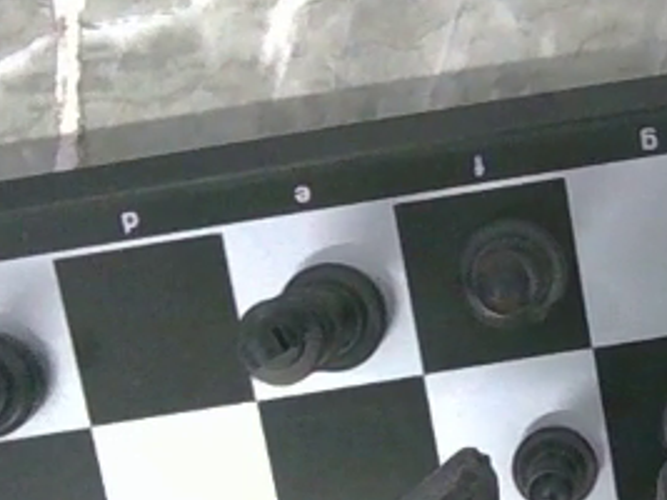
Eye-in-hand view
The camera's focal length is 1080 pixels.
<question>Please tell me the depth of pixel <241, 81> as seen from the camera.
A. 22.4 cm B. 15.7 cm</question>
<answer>A</answer>
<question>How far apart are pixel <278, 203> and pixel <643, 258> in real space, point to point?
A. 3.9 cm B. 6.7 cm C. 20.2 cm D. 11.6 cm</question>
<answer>B</answer>
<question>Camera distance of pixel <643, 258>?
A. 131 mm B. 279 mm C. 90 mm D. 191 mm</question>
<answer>D</answer>
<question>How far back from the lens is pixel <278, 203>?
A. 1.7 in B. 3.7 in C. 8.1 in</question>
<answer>C</answer>
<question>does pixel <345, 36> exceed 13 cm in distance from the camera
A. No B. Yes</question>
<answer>B</answer>
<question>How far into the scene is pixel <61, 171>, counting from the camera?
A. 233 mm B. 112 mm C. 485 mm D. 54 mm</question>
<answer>A</answer>
